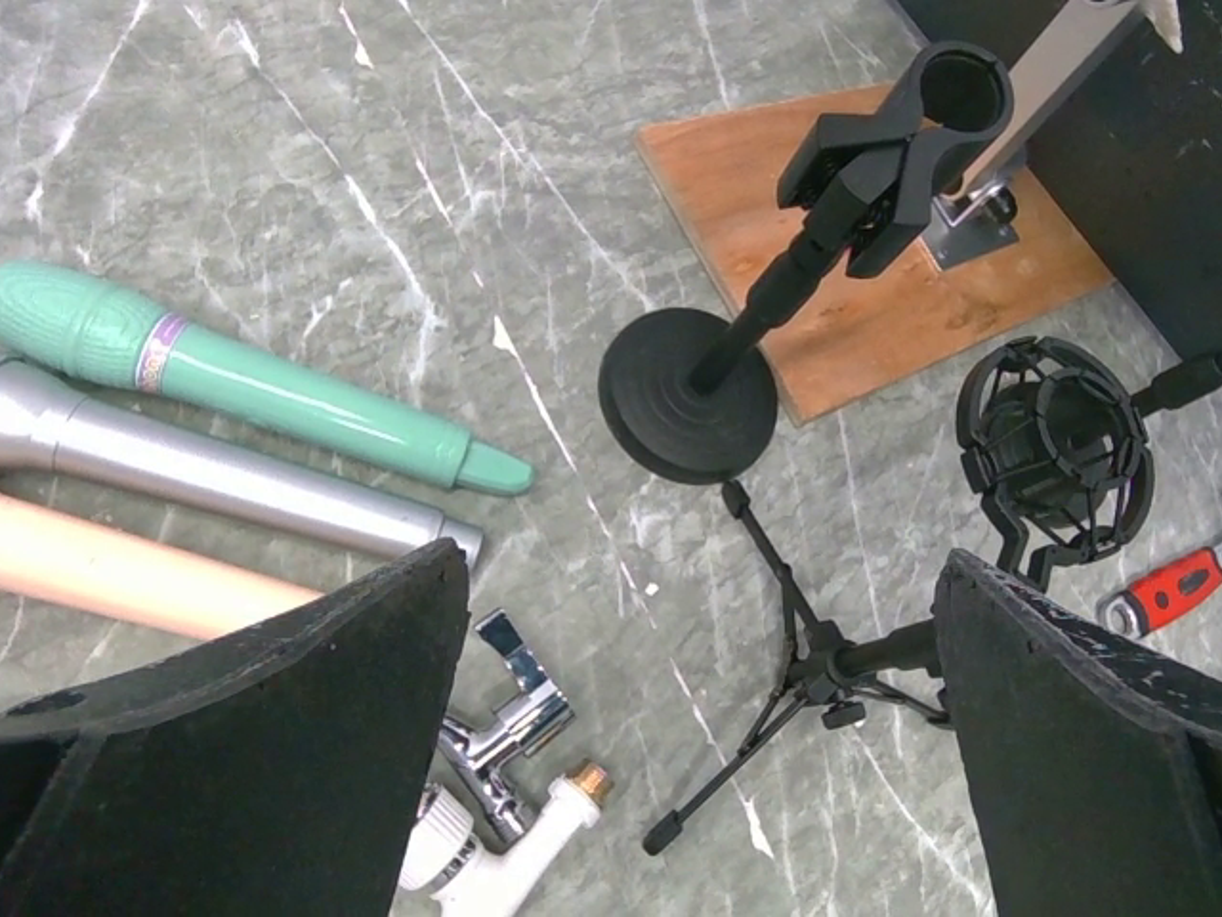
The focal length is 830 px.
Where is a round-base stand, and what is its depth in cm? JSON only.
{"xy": [694, 438], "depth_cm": 47.0}
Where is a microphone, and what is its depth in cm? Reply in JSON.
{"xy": [65, 316], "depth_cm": 33.9}
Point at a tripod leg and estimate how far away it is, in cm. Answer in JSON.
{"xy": [667, 830], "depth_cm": 39.1}
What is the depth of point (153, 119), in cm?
42.2
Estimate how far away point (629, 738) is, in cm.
41.5
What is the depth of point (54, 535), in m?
0.318
